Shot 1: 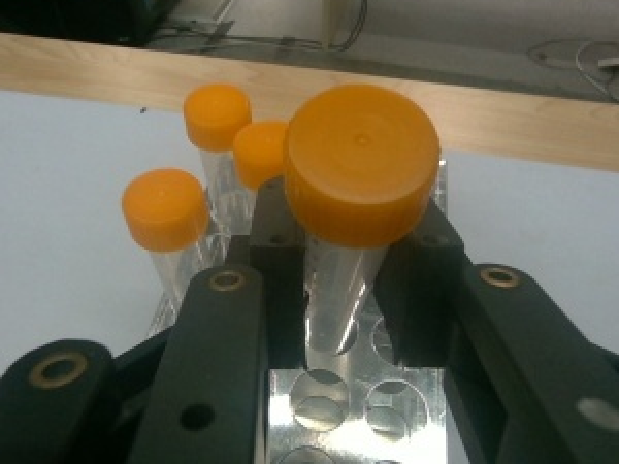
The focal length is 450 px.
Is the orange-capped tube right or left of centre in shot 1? left
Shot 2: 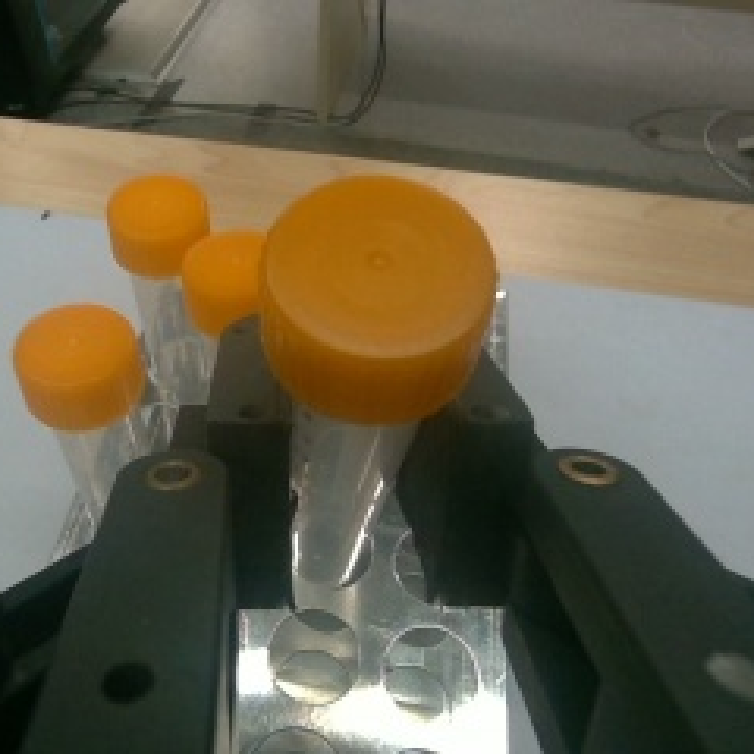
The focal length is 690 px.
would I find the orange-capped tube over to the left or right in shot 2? left
